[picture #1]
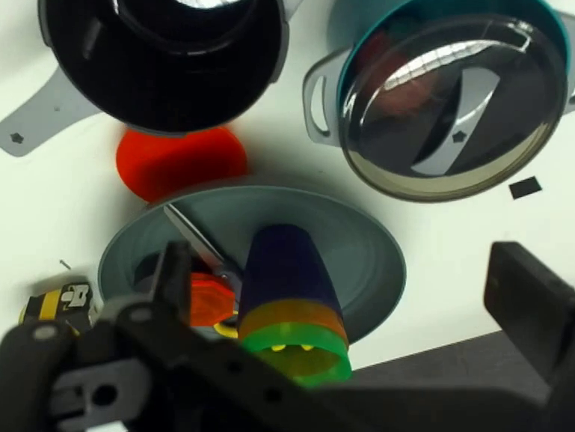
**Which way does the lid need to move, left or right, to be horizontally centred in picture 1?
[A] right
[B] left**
B

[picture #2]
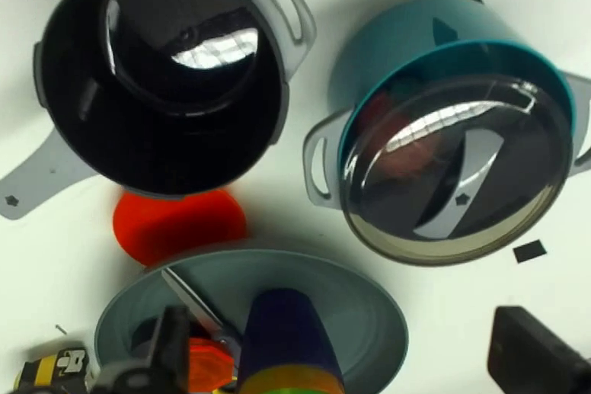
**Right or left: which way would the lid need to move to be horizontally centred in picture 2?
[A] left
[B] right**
A

